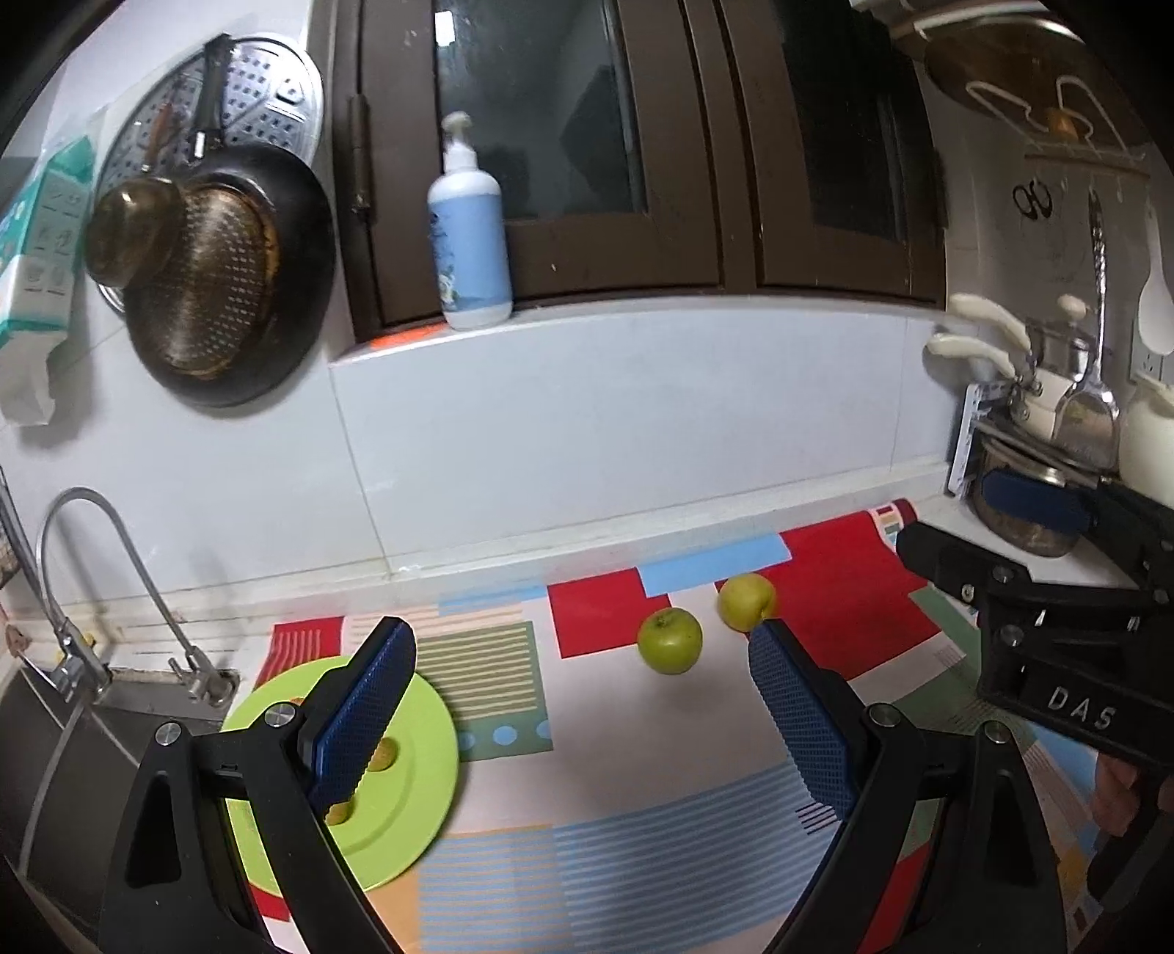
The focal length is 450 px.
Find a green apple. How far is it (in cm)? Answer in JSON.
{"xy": [670, 634], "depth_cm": 30.9}
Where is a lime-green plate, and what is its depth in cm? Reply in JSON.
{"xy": [401, 803], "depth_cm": 22.5}
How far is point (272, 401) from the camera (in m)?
0.312
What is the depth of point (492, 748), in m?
0.276
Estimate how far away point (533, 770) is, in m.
0.258
